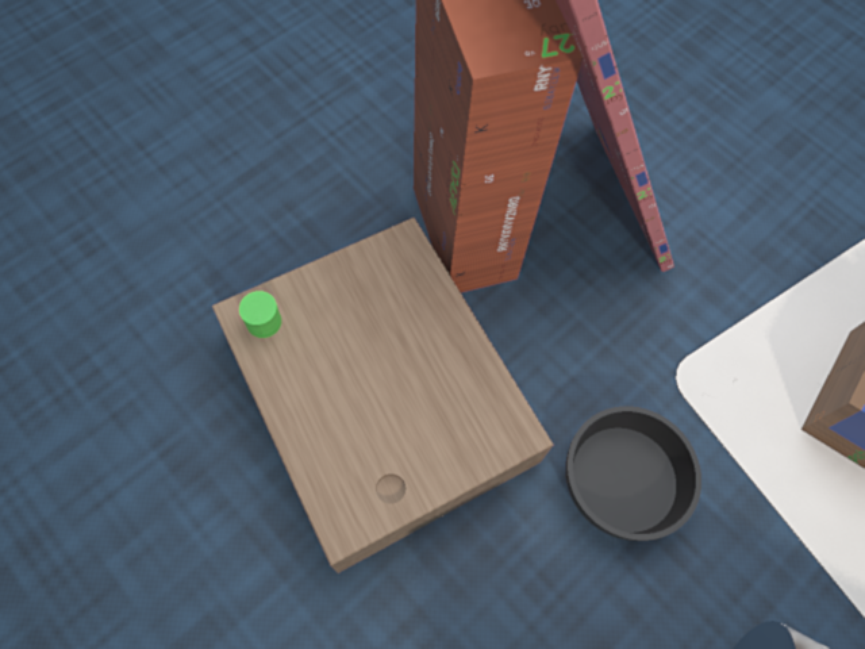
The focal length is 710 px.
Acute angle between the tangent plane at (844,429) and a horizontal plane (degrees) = 90 degrees
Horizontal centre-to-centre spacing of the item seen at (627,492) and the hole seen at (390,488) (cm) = 10 cm
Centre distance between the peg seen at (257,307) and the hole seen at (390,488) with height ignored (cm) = 9 cm
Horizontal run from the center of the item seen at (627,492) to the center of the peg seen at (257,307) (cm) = 17 cm
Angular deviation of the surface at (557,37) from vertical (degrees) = 90 degrees
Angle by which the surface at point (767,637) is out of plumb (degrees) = 0 degrees
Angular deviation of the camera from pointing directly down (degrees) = 24 degrees
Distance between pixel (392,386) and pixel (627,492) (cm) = 11 cm
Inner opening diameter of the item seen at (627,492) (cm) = 5 cm
